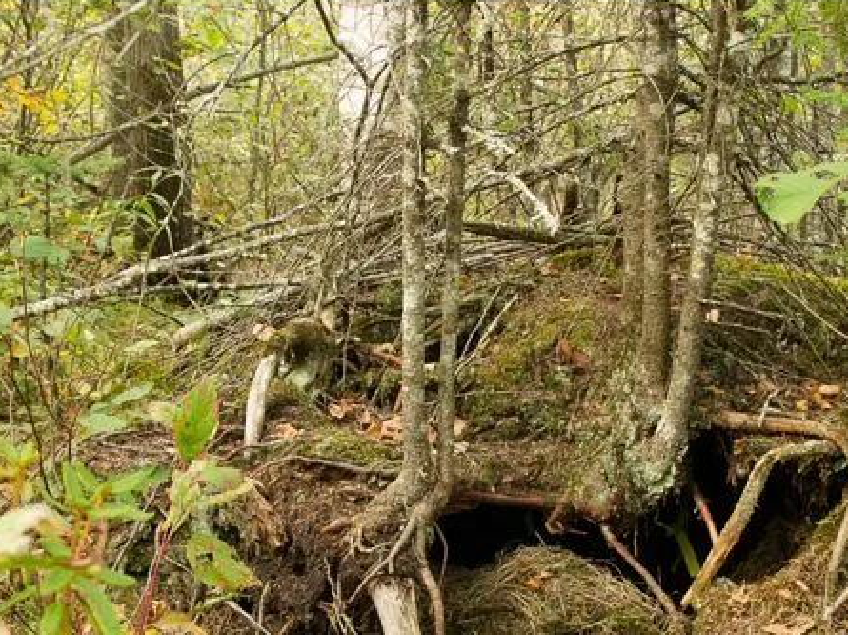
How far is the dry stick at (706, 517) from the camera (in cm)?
439.1
